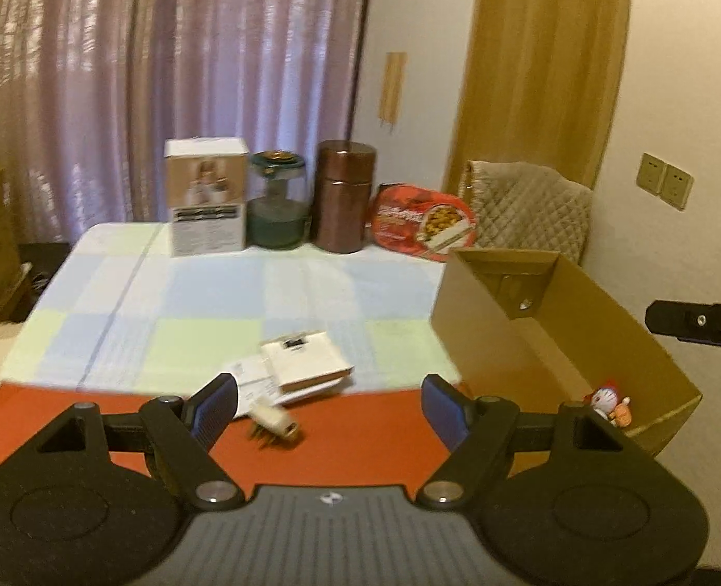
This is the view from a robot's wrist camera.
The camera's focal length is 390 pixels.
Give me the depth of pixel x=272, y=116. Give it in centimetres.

135.4 centimetres

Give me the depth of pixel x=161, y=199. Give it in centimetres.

140.2 centimetres

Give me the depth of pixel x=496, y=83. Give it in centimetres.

71.4 centimetres

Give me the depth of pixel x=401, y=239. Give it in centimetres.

74.4 centimetres

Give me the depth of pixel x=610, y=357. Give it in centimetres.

46.2 centimetres

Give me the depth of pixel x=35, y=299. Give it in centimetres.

105.5 centimetres

